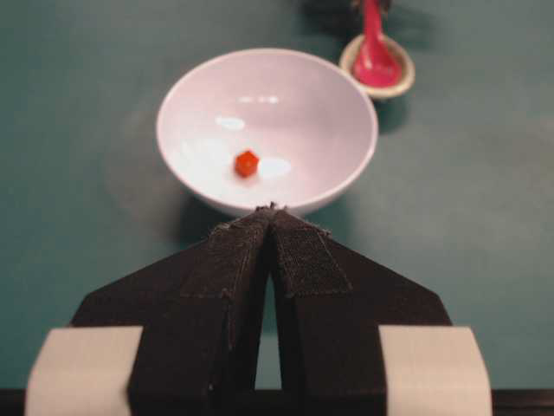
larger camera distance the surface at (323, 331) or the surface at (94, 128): surface at (94, 128)
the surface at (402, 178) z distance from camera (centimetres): 40
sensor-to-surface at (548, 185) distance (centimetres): 40
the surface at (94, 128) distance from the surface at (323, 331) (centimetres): 40
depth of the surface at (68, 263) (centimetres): 36
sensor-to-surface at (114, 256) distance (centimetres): 36
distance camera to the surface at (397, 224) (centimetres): 38
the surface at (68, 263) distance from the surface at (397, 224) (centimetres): 22
